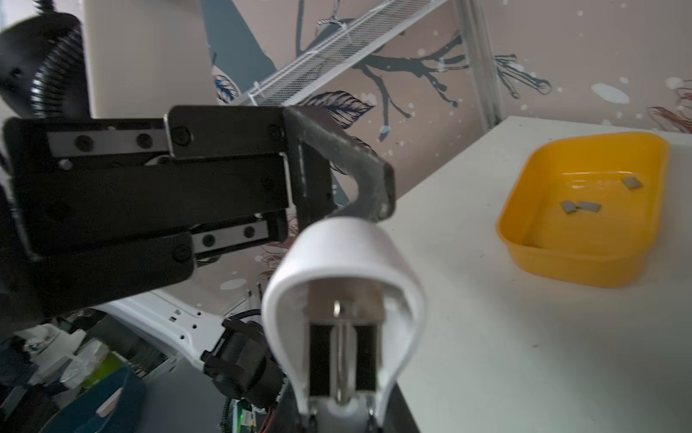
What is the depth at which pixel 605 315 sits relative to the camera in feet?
1.113

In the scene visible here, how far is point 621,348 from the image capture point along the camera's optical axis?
0.310 metres

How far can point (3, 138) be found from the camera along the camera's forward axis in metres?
0.096

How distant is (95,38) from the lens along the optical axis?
0.135m

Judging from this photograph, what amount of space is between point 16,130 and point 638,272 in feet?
1.740

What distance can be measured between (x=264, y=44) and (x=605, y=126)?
686 mm

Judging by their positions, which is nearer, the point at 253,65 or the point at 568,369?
the point at 568,369

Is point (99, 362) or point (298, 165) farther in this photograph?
point (99, 362)

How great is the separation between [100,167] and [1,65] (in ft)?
0.322

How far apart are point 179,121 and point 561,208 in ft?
1.790

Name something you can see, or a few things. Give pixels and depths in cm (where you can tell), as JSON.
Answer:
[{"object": "staples", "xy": [590, 207], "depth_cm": 44.1}, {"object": "little white stapler", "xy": [341, 253]}, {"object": "yellow tray", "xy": [577, 268], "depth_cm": 35.2}]

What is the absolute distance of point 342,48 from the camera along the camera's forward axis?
0.601 metres

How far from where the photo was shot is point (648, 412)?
0.879 feet

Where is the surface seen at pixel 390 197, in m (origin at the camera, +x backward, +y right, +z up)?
(-0.086, 0.013, 0.005)

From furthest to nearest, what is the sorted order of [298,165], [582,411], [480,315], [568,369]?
1. [480,315]
2. [568,369]
3. [582,411]
4. [298,165]

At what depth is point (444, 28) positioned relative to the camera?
709mm

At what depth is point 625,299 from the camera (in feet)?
1.120

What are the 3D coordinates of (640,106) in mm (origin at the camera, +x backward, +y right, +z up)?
(-523, 523, 182)
